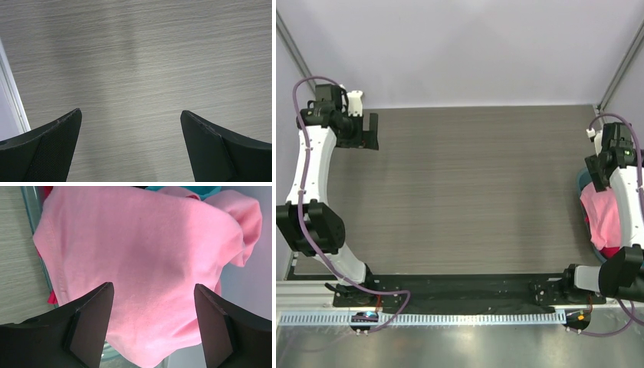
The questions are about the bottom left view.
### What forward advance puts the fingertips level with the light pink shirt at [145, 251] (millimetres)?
approximately 44 millimetres

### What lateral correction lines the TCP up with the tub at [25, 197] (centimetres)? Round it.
left by 12 centimetres

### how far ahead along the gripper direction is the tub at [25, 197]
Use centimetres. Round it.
approximately 8 centimetres

